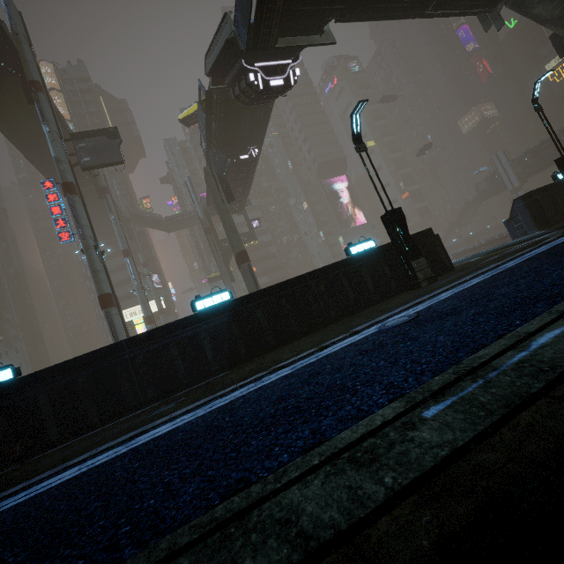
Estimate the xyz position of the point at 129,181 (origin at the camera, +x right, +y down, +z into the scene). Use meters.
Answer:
(-39.08, -25.71, 72.50)

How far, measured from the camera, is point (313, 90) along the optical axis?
75875 mm

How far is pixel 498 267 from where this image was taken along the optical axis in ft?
24.3

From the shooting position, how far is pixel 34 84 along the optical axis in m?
21.9

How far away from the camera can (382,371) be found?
2.95 meters

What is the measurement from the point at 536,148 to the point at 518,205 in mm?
56036

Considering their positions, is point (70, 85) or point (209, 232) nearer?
point (209, 232)

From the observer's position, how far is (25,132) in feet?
98.5

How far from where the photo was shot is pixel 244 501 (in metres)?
1.66

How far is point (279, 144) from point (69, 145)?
52.1m

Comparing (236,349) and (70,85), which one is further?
(70,85)

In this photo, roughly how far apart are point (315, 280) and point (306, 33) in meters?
13.9

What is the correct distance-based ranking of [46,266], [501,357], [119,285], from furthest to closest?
[46,266]
[119,285]
[501,357]

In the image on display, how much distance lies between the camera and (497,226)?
71.3m

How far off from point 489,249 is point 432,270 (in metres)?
7.17

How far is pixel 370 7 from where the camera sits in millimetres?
14797

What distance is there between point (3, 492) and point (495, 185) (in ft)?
261

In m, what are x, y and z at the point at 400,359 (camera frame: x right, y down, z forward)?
(1.30, 0.85, 3.10)

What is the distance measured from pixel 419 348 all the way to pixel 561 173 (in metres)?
17.4

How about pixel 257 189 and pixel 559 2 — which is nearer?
pixel 559 2

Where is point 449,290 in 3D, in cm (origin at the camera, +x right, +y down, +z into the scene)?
(408, 20, 686)

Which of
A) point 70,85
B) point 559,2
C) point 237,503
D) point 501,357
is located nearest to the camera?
point 237,503

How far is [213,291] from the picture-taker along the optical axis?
62.4 meters
